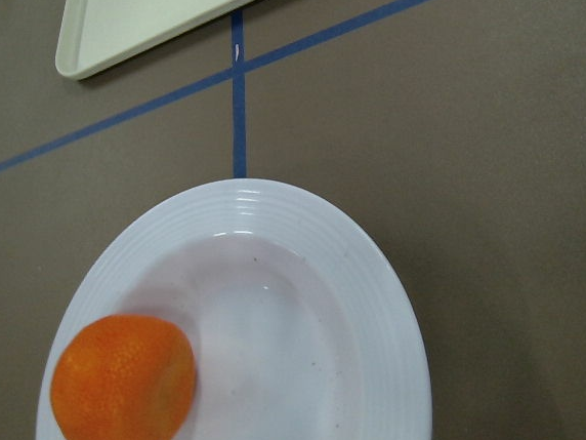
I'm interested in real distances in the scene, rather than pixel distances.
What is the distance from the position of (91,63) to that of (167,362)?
1.008ft

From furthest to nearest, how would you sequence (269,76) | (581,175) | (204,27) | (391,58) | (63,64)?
(63,64) > (204,27) > (269,76) > (391,58) > (581,175)

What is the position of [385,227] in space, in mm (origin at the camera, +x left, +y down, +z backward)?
(-50, 4, -255)

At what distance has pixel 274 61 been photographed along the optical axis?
1.093ft

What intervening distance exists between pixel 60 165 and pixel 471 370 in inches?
14.01

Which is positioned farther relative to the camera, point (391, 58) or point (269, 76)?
point (269, 76)

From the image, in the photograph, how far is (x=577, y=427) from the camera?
0.190 meters

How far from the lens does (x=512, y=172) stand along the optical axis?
9.28 inches

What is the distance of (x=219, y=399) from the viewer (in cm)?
25.7

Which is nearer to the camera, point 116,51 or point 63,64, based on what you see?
point 116,51

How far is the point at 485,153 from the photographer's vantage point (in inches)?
9.65

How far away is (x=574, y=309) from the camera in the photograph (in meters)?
0.205

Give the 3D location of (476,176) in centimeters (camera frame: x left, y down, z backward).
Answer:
(-9.4, -2.2, -24.3)

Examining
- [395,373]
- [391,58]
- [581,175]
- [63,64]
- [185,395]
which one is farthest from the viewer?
[63,64]

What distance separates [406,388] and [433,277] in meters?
0.063

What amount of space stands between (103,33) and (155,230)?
257 millimetres

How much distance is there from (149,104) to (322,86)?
0.152 m

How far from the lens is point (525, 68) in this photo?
252 mm

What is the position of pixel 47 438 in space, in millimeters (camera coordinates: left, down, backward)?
(133, 118, -254)

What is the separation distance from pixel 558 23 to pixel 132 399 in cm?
28.9

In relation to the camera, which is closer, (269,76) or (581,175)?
(581,175)

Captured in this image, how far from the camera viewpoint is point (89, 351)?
0.745ft

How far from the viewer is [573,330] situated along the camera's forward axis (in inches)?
7.96
